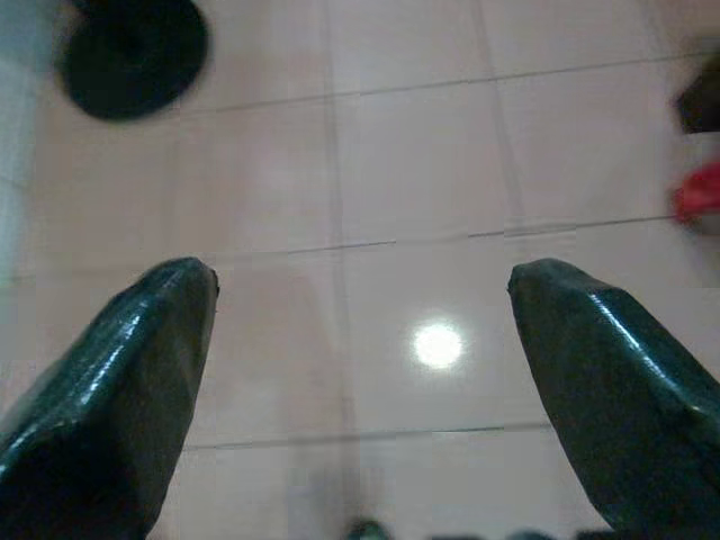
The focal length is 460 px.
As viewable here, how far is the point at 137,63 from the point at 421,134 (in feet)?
2.026

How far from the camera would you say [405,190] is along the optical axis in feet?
2.746

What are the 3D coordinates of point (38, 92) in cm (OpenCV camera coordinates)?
(-69.3, -36.4, 97.8)

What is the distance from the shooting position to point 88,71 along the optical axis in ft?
3.215

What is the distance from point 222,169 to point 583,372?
87.5 cm

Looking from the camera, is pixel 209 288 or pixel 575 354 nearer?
pixel 575 354

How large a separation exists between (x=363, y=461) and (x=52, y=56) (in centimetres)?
106.6

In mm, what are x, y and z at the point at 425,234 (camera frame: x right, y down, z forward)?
(111, -52, 818)

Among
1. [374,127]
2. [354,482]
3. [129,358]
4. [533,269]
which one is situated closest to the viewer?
[129,358]

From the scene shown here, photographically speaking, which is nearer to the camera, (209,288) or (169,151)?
(209,288)

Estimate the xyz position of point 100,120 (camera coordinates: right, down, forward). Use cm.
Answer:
(-53.7, -29.2, 93.5)

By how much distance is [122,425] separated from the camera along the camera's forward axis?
0.203 ft

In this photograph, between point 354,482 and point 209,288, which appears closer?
point 209,288

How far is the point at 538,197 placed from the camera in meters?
0.824

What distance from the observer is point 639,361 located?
0.061m

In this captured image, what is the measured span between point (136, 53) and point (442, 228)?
29.31 inches

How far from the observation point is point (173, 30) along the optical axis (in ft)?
3.203

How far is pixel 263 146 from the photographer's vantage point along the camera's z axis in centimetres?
87.5

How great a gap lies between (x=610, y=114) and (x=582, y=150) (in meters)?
0.088

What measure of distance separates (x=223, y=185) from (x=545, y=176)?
59.1cm

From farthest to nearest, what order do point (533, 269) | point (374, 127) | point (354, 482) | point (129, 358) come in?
point (374, 127), point (354, 482), point (533, 269), point (129, 358)

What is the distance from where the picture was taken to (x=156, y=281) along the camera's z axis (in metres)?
0.080

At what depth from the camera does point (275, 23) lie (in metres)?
0.954
